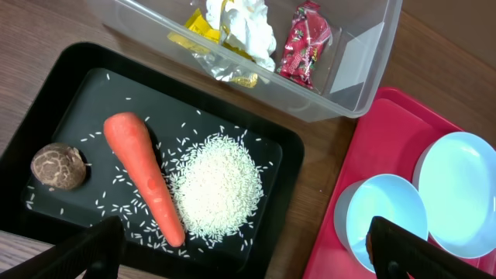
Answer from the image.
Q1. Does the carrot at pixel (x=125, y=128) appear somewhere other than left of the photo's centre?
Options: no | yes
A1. no

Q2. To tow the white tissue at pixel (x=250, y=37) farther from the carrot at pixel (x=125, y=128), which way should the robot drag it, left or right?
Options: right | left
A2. right

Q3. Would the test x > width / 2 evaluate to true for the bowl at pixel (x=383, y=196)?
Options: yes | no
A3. yes

